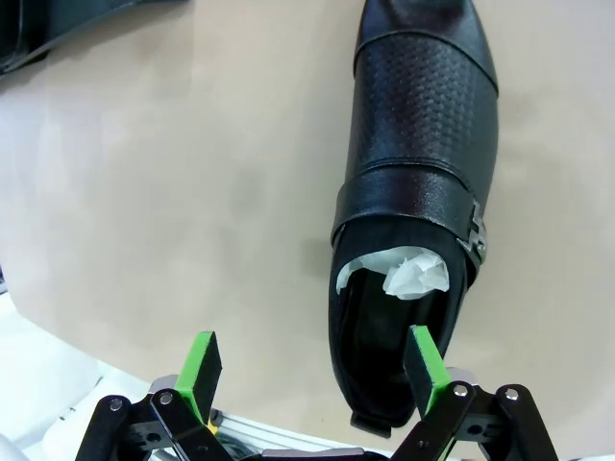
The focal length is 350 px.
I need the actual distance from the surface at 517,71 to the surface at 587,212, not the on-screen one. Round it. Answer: Close to 11 cm.
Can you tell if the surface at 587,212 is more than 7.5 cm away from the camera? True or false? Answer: true
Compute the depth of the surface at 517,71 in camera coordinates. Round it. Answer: About 17 cm.
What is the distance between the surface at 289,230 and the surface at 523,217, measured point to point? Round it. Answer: ~17 cm
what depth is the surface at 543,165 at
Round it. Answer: I'd estimate 19 cm.
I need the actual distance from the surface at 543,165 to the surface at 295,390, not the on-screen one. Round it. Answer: roughly 27 cm
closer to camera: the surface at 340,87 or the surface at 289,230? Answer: The closer one is the surface at 340,87.
